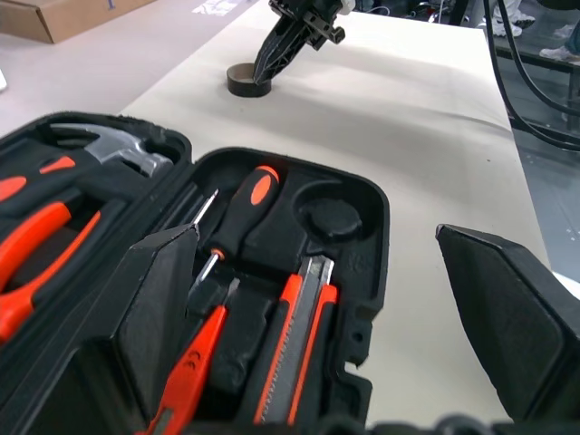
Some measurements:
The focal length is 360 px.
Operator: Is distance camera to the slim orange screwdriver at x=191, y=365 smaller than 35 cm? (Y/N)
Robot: Y
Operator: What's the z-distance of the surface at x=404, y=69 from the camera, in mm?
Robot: 460 mm
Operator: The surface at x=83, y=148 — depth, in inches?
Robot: 10.3 in
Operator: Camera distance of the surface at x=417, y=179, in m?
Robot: 0.301 m
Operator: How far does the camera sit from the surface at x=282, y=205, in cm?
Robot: 23.8 cm
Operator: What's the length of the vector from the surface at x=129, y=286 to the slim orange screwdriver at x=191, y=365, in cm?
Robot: 11.0 cm
